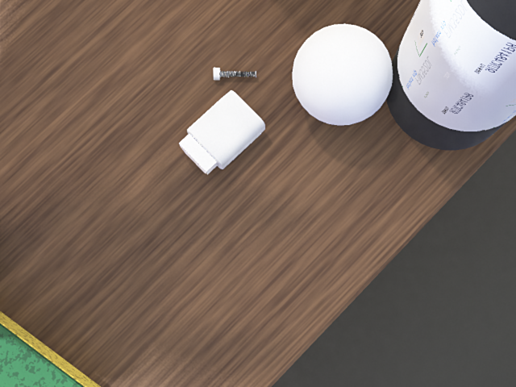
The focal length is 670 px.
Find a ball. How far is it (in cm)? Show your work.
Pixel: (342, 74)
Opposite edges: (292, 74), (392, 74)
Span in pixels = 392 − 292 = 100 px
True span ≈ 5.5 cm
Depth = focal length × true span / span in pixels = 670 × 5.5 / 100 = 36.9 cm
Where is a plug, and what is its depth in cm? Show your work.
Pixel: (222, 133)
Opposite edges: (193, 160), (249, 108)
Span in pixels = √((249 − 193)² + (160 − 108)²) = 76 px
True span ≈ 4.4 cm
Depth = focal length × true span / span in pixels = 670 × 4.4 / 76 = 38.8 cm
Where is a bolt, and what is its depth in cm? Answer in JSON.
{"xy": [219, 73], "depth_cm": 40.8}
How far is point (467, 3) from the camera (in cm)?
26.1
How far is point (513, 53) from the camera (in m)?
0.266
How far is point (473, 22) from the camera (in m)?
0.265
